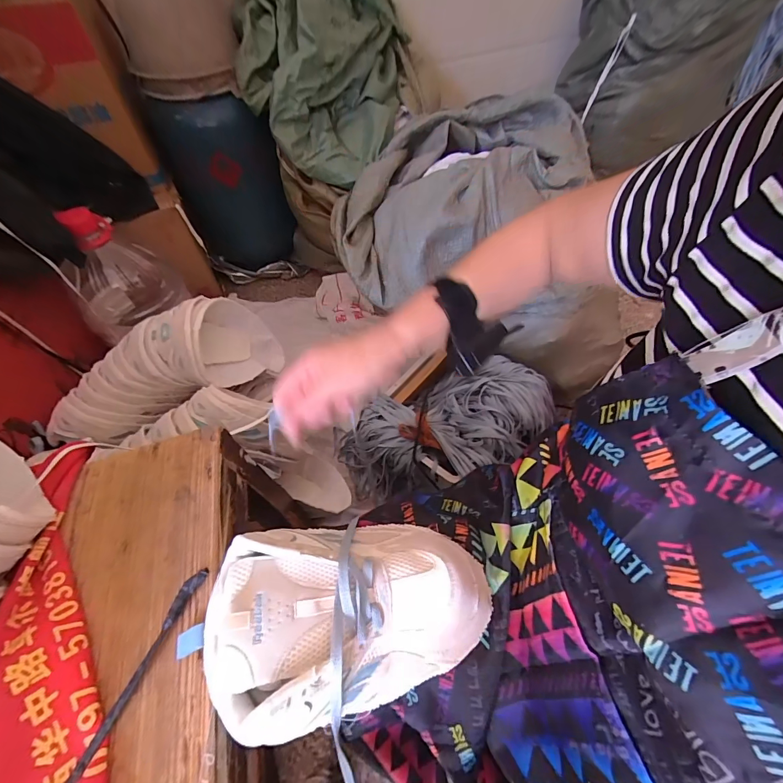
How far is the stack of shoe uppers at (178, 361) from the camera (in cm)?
65.8
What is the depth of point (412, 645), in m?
0.25
